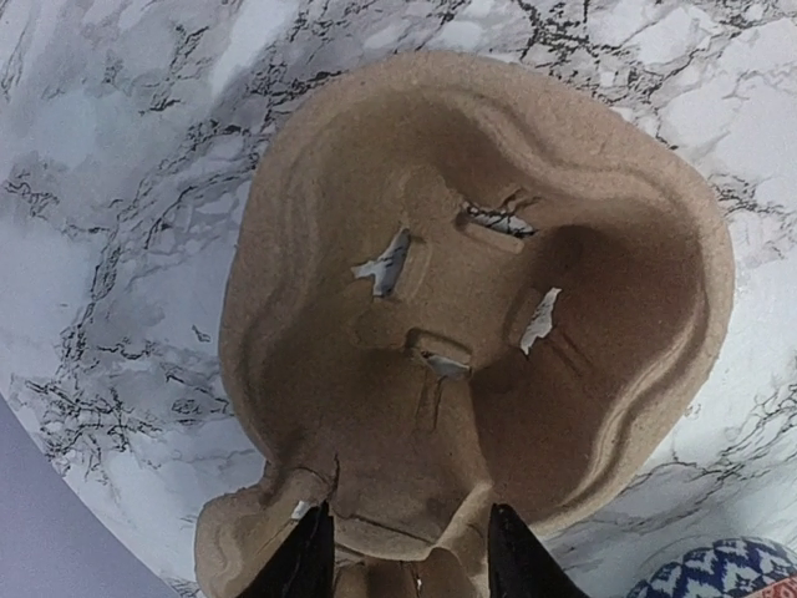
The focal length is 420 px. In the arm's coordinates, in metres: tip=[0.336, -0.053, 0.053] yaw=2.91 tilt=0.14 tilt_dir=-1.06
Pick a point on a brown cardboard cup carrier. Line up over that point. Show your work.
Brown cardboard cup carrier: at (416, 142)
Where the gripper would land: (411, 513)
Error right in the picture ≈ 0.001 m
Error up in the picture ≈ 0.087 m
Picture right, in the arm's axes = (cos(yaw), sin(yaw)) = (cos(2.91), sin(2.91)) = (-0.973, 0.230)
Picture up, in the arm's axes = (-sin(yaw), cos(yaw)) = (-0.230, -0.973)
Move = error right × picture right + error up × picture up = 0.001 × (-0.973, 0.230) + 0.087 × (-0.230, -0.973) = (-0.021, -0.084) m
Target = tip + move = (0.336, -0.053) + (-0.021, -0.084) = (0.315, -0.137) m
Length of the move = √((-0.021)² + (-0.084)²) = 0.087 m
Lined up already (within 0.02 m)? 0.087 ≥ 0.02, so no
